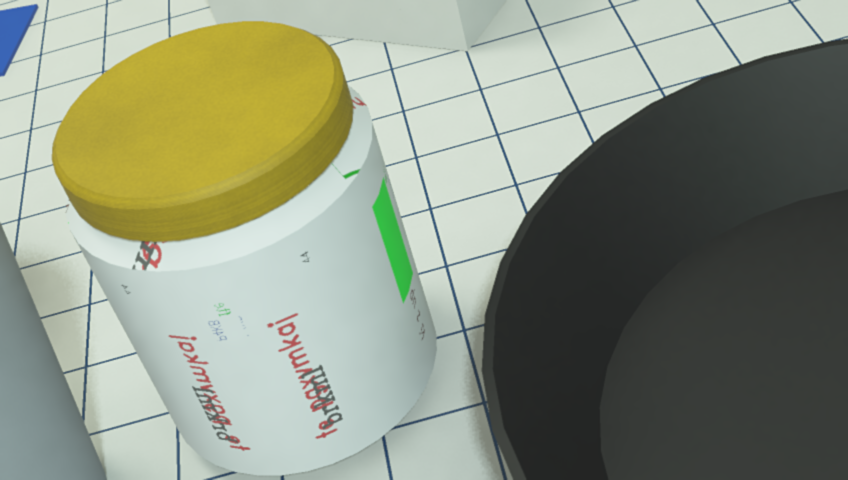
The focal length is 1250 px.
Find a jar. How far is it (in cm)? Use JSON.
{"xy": [250, 244], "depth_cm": 31.6}
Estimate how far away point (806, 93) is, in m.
0.407
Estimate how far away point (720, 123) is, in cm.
40.7
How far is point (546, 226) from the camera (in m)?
0.377
